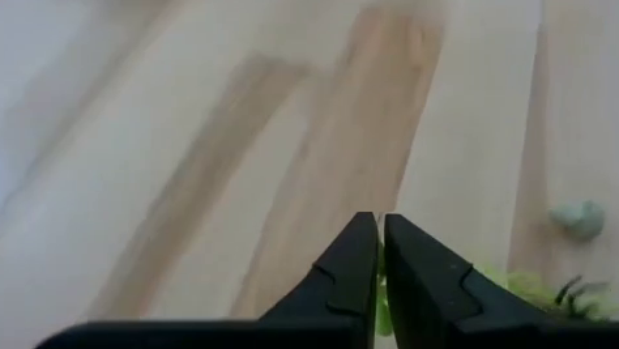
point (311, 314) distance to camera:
2.4 in
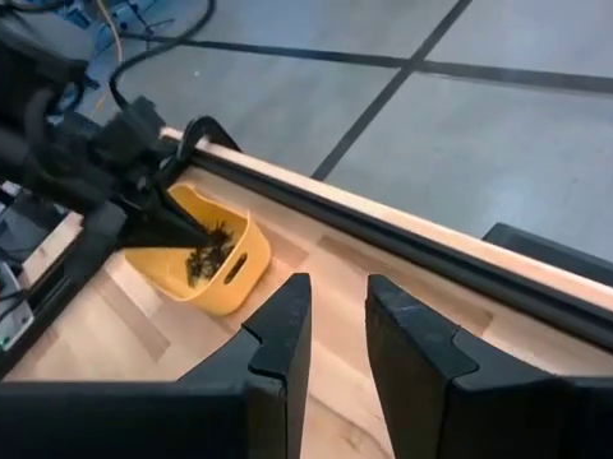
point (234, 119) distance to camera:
90.7 in
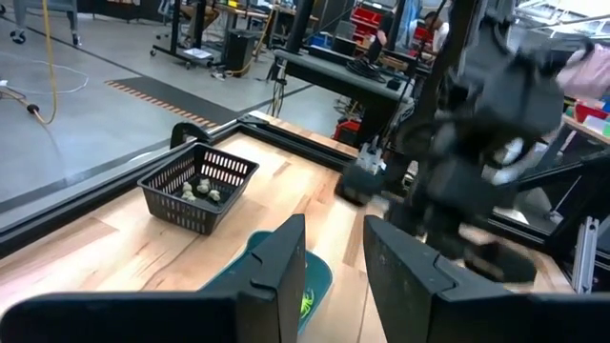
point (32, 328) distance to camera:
1.4 in
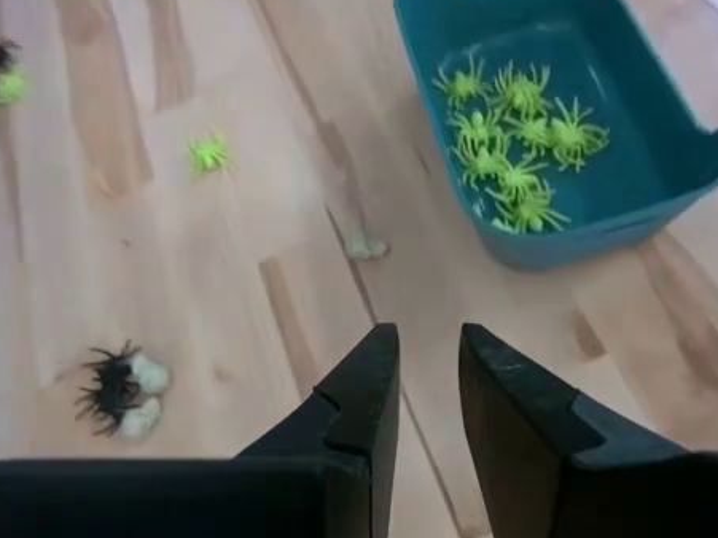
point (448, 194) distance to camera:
10.1 in
